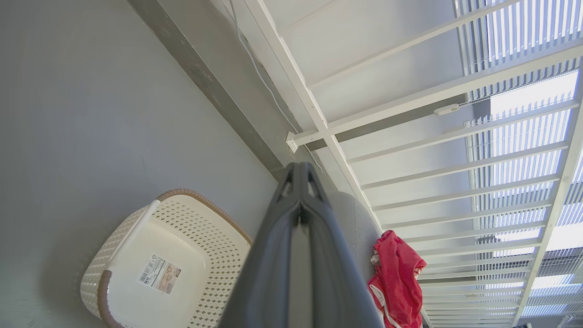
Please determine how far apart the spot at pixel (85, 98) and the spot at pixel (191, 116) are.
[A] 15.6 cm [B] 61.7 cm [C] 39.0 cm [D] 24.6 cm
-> D
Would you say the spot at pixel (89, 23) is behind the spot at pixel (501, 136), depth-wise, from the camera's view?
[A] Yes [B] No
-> B
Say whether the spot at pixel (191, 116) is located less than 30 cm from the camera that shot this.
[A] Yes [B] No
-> B
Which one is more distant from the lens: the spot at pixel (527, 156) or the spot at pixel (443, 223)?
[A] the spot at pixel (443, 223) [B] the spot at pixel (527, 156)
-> A
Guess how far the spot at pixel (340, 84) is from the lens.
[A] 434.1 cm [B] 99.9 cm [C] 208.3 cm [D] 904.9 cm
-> B
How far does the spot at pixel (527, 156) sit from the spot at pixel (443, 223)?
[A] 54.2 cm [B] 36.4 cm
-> A
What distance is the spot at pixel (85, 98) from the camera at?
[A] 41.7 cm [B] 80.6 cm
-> A
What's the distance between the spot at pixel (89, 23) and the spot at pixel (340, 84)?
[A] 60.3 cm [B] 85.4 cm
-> B
